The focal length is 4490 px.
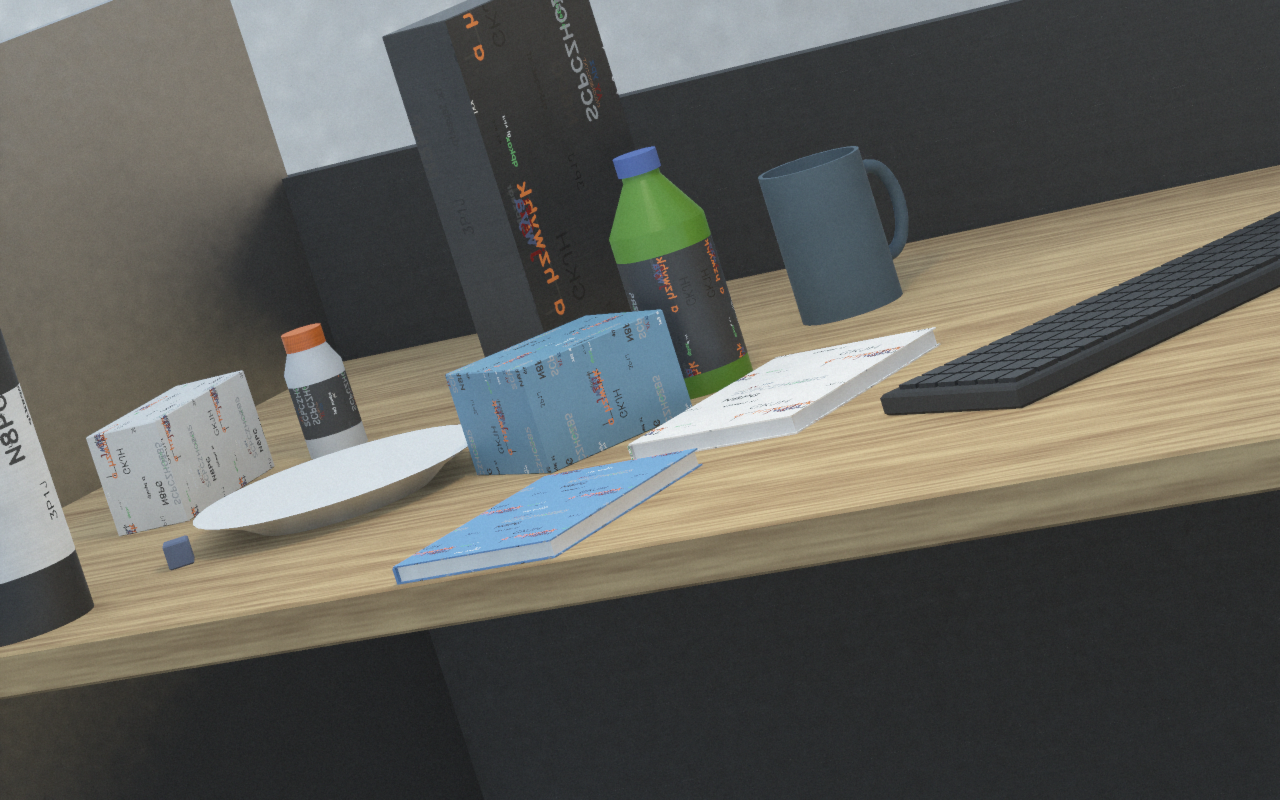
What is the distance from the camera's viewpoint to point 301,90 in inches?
214.86

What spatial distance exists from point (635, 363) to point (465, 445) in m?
0.140

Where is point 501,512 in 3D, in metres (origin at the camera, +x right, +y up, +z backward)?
(-0.085, -0.069, -2.767)

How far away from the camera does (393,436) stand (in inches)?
122.93

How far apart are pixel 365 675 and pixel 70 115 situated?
0.530 metres

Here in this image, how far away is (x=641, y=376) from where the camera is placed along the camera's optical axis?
2950 millimetres

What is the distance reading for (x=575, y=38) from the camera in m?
3.275

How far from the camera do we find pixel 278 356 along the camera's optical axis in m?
3.642

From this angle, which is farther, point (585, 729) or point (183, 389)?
point (585, 729)

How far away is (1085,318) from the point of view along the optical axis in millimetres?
2768

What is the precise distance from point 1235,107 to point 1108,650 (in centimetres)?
45.0

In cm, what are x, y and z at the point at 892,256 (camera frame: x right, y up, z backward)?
(18.0, 10.2, -319.7)

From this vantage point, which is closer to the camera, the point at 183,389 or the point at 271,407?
the point at 183,389

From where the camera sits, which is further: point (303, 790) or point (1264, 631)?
point (303, 790)

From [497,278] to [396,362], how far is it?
429 millimetres

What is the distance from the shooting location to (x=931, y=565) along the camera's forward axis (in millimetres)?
3473

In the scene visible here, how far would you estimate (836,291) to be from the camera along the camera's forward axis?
3.139m

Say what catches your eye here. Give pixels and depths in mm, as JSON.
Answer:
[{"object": "keyboard", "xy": [1101, 328], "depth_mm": 2719}, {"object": "bottle", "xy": [321, 393], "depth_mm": 3241}]
